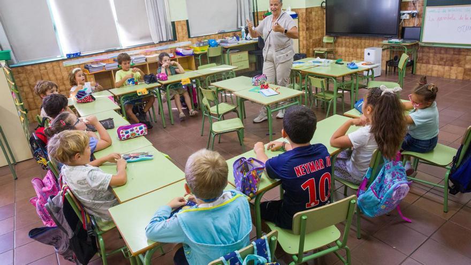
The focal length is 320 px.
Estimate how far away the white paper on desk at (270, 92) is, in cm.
391.9
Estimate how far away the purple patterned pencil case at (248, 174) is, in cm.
193.8
